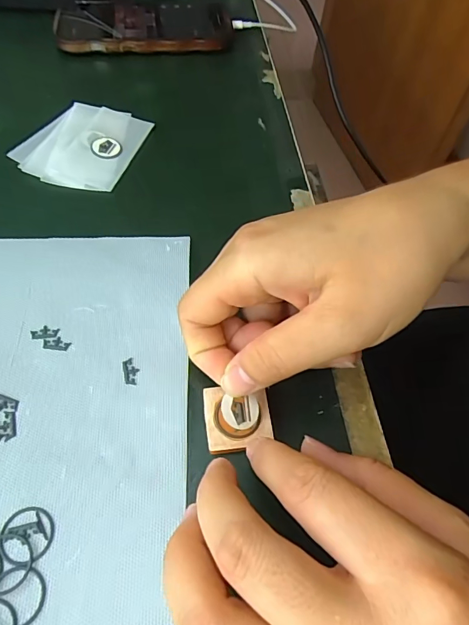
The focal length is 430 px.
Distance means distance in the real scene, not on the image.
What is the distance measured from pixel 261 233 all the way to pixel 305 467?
0.286 feet

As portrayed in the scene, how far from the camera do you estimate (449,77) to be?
1.071m

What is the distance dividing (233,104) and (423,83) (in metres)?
0.985

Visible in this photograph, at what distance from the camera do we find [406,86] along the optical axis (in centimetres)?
111.2

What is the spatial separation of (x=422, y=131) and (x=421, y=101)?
0.320 feet

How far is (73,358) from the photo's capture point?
21.4 cm

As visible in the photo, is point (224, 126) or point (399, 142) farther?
point (399, 142)

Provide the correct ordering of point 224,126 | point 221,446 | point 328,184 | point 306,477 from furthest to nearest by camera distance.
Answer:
point 328,184 → point 224,126 → point 221,446 → point 306,477

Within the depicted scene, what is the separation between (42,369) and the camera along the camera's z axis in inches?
8.27

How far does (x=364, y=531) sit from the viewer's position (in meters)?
0.119

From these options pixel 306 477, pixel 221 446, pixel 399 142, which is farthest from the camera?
pixel 399 142

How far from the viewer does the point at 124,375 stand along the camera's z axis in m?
0.209

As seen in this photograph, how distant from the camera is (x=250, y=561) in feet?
0.381

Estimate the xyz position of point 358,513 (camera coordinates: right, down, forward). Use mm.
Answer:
(35, 57, 123)

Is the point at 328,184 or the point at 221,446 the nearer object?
the point at 221,446

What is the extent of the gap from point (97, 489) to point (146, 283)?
4.17 inches

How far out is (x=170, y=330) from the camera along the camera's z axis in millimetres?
223

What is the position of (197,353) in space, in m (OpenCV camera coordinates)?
(-0.017, 0.018, 0.196)

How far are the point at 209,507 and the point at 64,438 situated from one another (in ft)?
0.291

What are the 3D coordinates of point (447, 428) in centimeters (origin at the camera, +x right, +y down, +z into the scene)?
(12.0, 6.5, 24.5)

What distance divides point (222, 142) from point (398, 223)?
19.4 centimetres

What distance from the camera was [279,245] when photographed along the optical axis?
0.163 meters

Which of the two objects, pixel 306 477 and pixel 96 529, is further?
pixel 96 529
